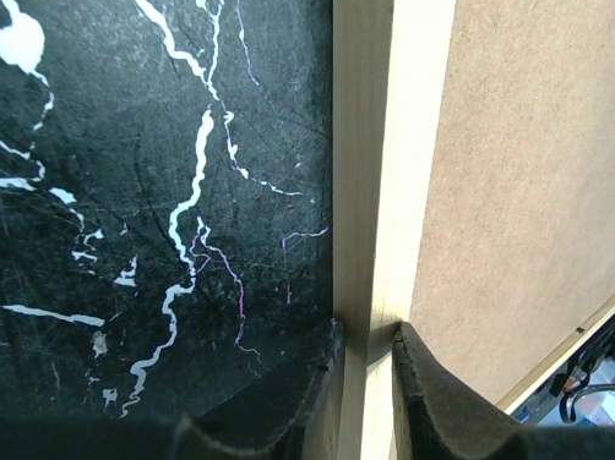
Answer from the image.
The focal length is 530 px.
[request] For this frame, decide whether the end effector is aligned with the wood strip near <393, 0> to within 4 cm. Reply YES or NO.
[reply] NO.
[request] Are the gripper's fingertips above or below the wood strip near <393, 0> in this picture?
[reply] Below.
